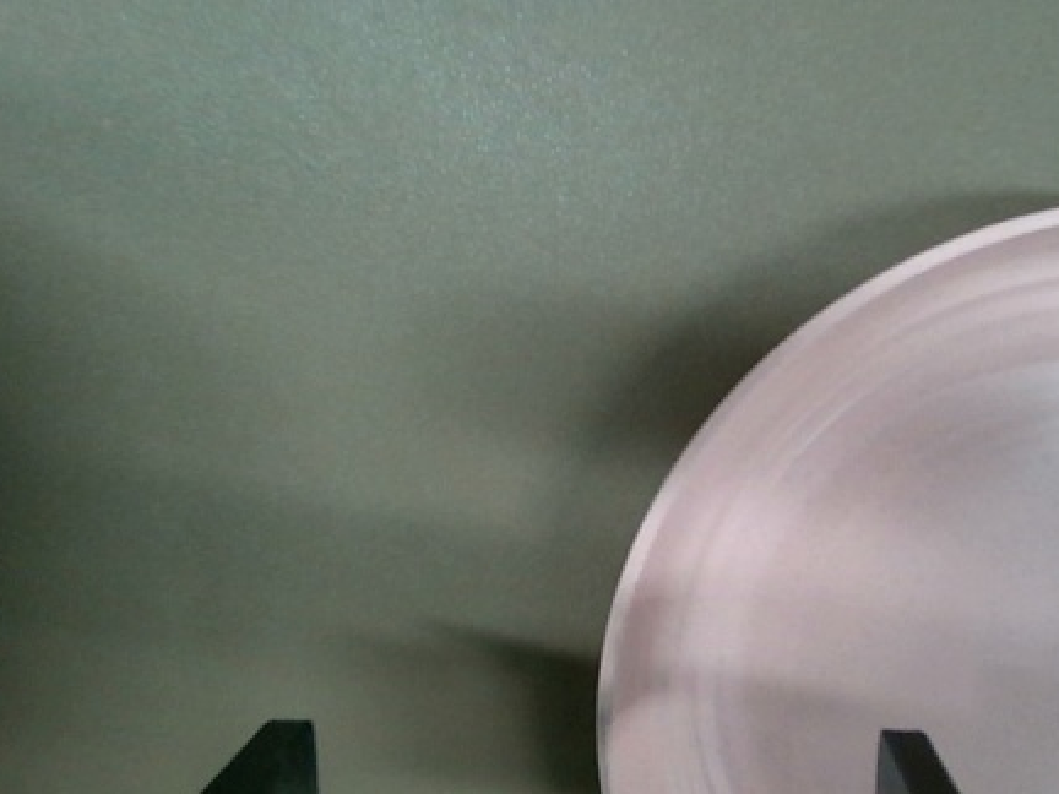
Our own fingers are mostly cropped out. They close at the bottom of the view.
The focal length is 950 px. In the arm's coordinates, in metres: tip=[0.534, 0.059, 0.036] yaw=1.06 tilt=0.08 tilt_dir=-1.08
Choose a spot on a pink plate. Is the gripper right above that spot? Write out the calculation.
Pink plate: pixel (1043, 586)
Spot straight below the gripper: (609, 720)
Offset right in the picture ≈ 0.089 m
Offset up in the picture ≈ 0.023 m
Picture right, in the arm's axes = (cos(yaw), sin(yaw)) = (cos(1.06), sin(1.06)) = (0.489, 0.872)
Picture up, in the arm's axes = (-sin(yaw), cos(yaw)) = (-0.872, 0.489)
Move = offset right · picture right + offset up · picture up = 0.089 · (0.489, 0.872) + 0.023 · (-0.872, 0.489) = (0.023, 0.089) m
New position = tip + move = (0.534, 0.059) + (0.023, 0.089) = (0.557, 0.148) m
Distance to move = √(0.023² + 0.089²) = 0.092 m
Lined up (within 0.02 m)? 0.092 ≥ 0.02, so no
